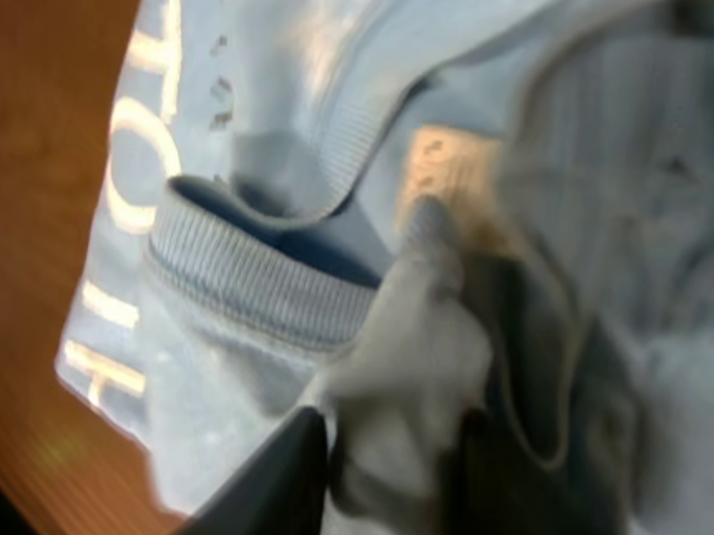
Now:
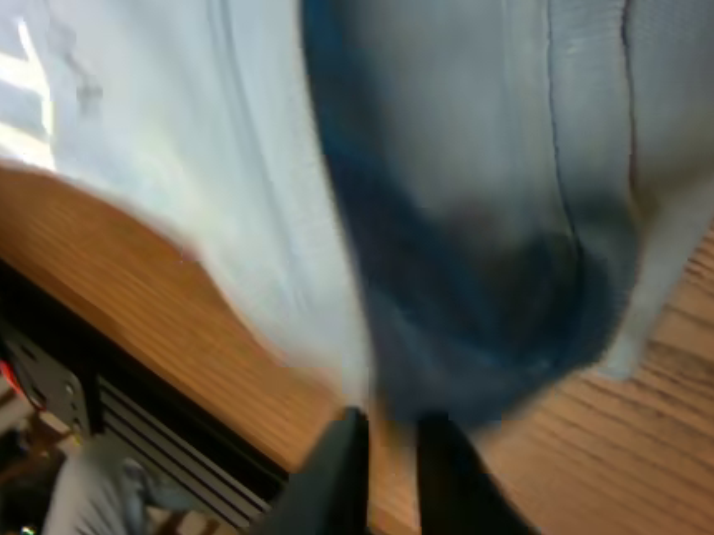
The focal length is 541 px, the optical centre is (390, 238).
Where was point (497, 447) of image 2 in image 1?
out of view
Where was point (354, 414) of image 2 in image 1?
on the gripper
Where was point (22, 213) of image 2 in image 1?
[37, 440]
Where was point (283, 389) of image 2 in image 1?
out of view
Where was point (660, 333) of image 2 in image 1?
out of view
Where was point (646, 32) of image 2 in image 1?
out of view
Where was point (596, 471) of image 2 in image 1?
out of view
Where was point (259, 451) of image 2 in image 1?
out of view
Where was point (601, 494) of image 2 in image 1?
out of view
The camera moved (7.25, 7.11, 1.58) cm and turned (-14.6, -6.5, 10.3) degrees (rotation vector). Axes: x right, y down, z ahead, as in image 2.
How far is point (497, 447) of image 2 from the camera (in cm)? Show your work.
In image 1: out of view, so can't triangulate
Depth by eye ≈ 19.5 cm
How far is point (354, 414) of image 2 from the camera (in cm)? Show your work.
In image 1: it moves with the camera, so can't triangulate
Depth by eye ≈ 8.8 cm
